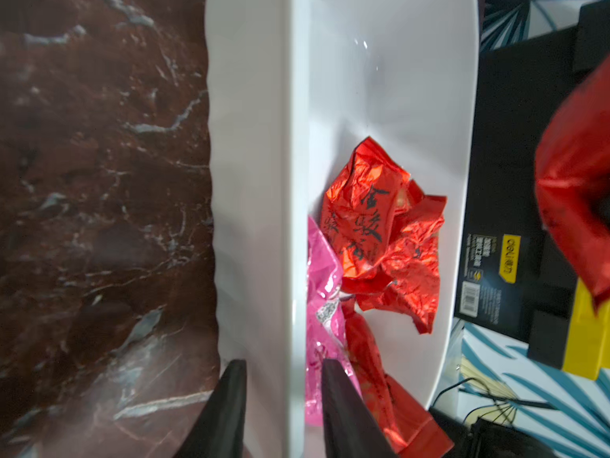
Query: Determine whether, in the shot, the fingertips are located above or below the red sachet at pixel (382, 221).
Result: below
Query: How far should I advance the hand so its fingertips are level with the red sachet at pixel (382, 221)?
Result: 72 millimeters
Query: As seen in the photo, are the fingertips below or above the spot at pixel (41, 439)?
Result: above
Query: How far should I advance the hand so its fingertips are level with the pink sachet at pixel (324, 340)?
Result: 26 millimeters
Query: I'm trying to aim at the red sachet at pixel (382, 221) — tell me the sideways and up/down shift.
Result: 57 millimeters to the right, 19 millimeters up
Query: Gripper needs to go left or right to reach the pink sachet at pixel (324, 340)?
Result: right
